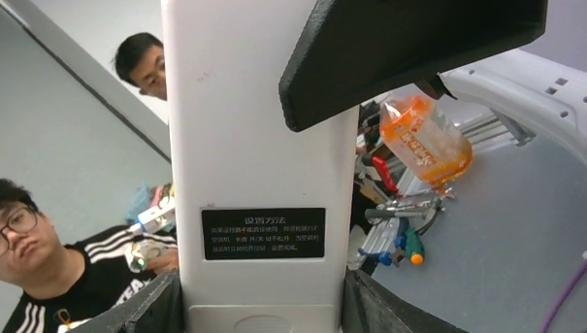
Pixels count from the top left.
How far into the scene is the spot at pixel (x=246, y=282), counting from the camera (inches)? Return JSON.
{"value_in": 4.9}
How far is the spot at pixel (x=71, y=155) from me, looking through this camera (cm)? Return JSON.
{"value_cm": 285.8}
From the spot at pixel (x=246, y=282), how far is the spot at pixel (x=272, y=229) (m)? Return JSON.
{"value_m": 0.019}
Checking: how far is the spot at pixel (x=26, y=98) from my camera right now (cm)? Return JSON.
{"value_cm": 282.3}
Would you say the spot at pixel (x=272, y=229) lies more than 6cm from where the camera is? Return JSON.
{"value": true}
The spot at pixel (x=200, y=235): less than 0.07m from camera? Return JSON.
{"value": false}
